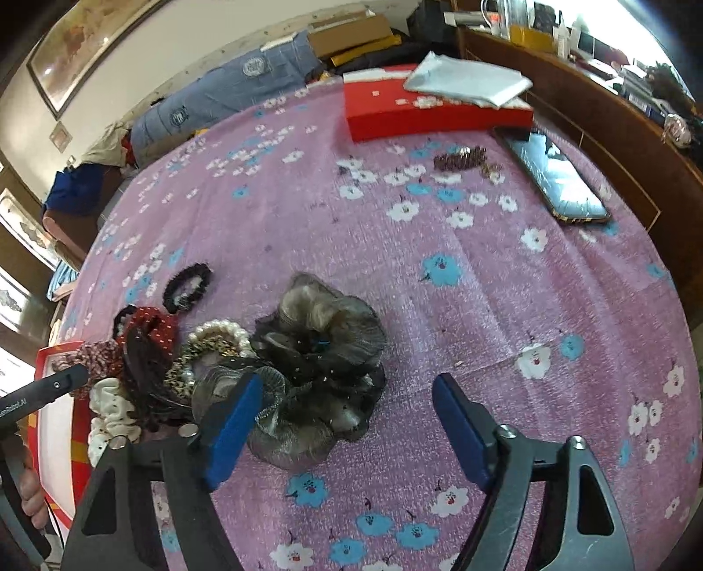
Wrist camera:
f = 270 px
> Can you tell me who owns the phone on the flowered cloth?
I can't tell from the photo.
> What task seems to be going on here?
Sorting or picking up hair accessories.
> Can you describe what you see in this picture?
I see a gripper over a purple flowered cloth with a sheer grey scrunchie, a pile of other hair accessories by a red-edged box, and a phone and a red box farther back.
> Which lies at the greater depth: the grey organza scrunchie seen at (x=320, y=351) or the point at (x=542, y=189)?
the point at (x=542, y=189)
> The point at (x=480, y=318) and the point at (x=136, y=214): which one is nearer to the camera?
the point at (x=480, y=318)
